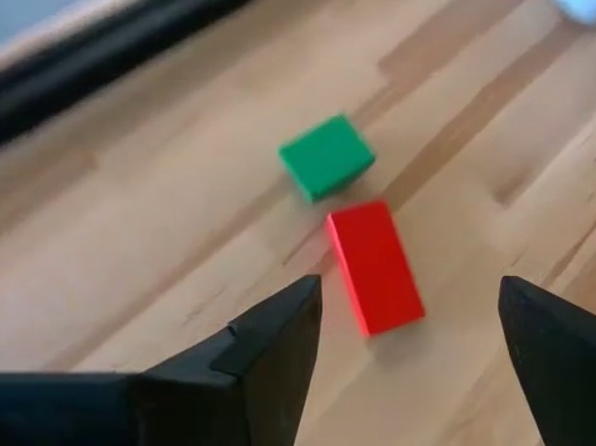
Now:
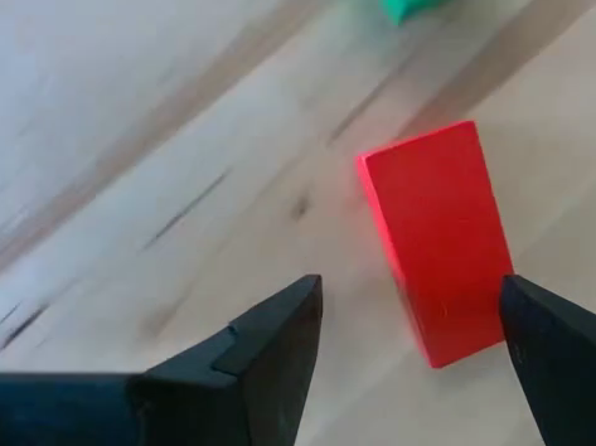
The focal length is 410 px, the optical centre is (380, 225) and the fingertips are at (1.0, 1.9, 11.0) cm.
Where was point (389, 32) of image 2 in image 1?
[310, 209]
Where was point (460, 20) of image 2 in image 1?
[347, 200]
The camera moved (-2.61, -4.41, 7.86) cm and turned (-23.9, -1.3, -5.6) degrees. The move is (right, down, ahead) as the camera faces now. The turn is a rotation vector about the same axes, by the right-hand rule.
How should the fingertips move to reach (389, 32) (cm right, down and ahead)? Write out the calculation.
Same point in image 1: (310, 209)
Lens distortion: small
With the camera's turn undone = (310, 209) rotated by (23.9, 1.3, 5.6) degrees = (323, 17)
Shift in x = 323 - 389 = -66 px
Pixels from centre = 323 - 380 = -57 px
Depth = (focal length * move right - pixels from centre * move ahead) / shift = (410 * (-2.61) - (-57) * 7.86) / (-66) = (-1070.1 - (-448.02)) / (-66) = -622.08 / (-66) = 9.4 cm
Right of the camera = (x - centre x) * depth / focal length = (389 - 380) * 9.4 / 410 = 0.2 cm
Down from the camera = (y - centre y) * depth / focal length = (32 - 225) * 9.4 / 410 = -4.4 cm
Offset = (right, down, depth) - fingertips = (0.2, -4.4, 9.4) - (1.0, 1.9, 11.0) = (-0.8, -6.3, -1.6) cm
Would the fingertips close on that exact spot? no
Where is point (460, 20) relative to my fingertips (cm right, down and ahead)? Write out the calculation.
Same point in image 1: (347, 200)
Lens distortion: small
With the camera's turn undone = (347, 200) rotated by (23.9, 1.3, 5.6) degrees = (365, 10)
Shift in x = 365 - 460 = -95 px
Pixels from centre = 365 - 380 = -15 px
Depth = (focal length * move right - pixels from centre * move ahead) / shift = (410 * (-2.61) - (-15) * 7.86) / (-95) = (-1070.1 - (-117.9)) / (-95) = -952.2 / (-95) = 10.0 cm
Right of the camera = (x - centre x) * depth / focal length = (460 - 380) * 10.0 / 410 = 2.0 cm
Down from the camera = (y - centre y) * depth / focal length = (20 - 225) * 10.0 / 410 = -5.0 cm
Offset = (right, down, depth) - fingertips = (2.0, -5.0, 10.0) - (1.0, 1.9, 11.0) = (1.0, -6.9, -1.0) cm
Would the fingertips close on that exact spot? no
